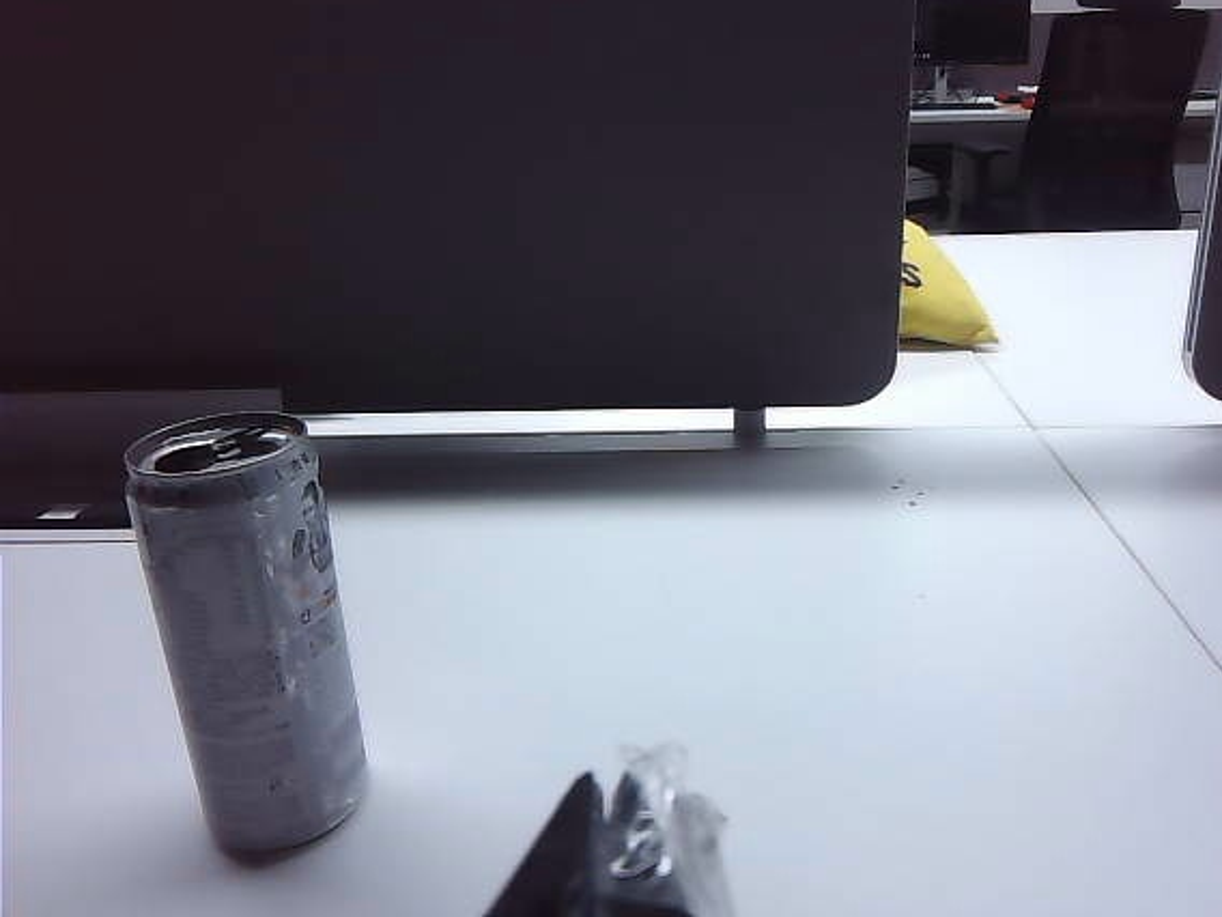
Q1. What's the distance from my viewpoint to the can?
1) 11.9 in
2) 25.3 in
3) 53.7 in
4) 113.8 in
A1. 1) 11.9 in

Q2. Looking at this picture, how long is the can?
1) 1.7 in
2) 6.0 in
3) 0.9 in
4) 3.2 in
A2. 2) 6.0 in

